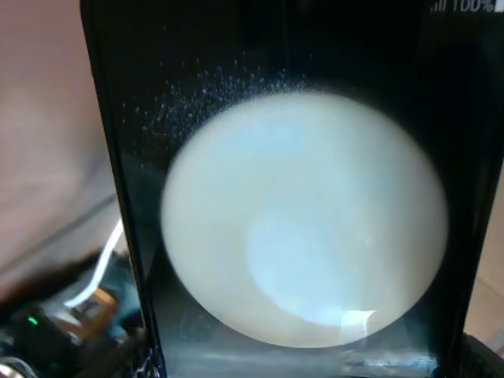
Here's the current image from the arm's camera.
How much space is there between your fingertips and the black rectangular phone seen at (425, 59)? No need to be exact. about 7 centimeters
